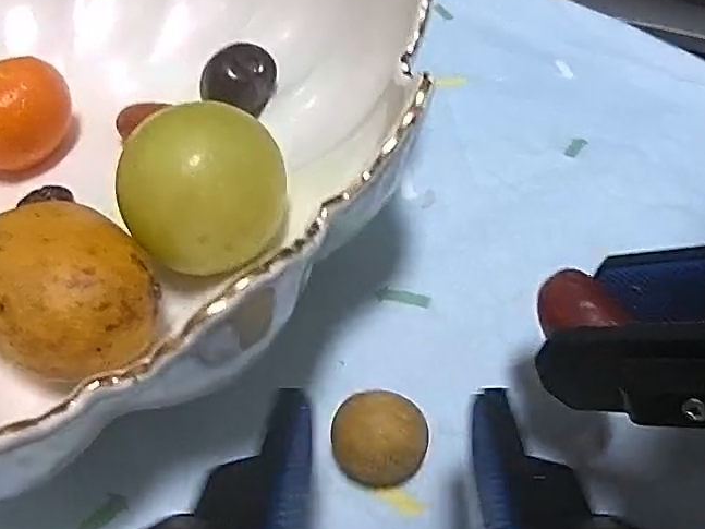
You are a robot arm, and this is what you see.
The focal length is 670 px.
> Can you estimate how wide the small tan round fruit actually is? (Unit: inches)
Probably around 0.9 inches.
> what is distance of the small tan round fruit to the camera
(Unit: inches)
The small tan round fruit sits about 5.8 inches away.
